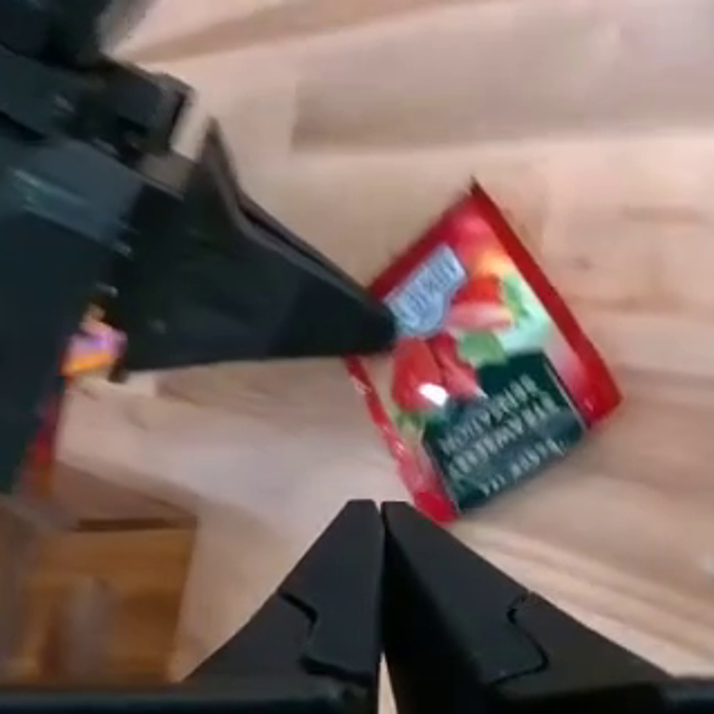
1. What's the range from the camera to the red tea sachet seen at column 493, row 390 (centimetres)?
19.2 centimetres
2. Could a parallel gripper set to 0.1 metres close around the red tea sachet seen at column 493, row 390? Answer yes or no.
yes
